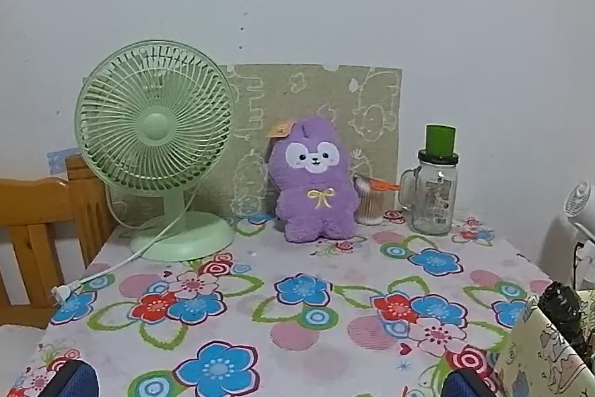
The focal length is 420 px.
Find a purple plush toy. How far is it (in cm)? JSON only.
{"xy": [315, 182], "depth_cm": 65.8}
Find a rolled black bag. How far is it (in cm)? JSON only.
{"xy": [563, 311], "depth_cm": 27.1}
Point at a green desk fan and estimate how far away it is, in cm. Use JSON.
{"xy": [159, 142], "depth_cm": 50.5}
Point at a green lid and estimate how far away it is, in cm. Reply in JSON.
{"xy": [440, 141], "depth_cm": 63.0}
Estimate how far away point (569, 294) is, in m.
0.277
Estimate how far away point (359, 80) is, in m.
0.711
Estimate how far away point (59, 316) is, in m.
0.476
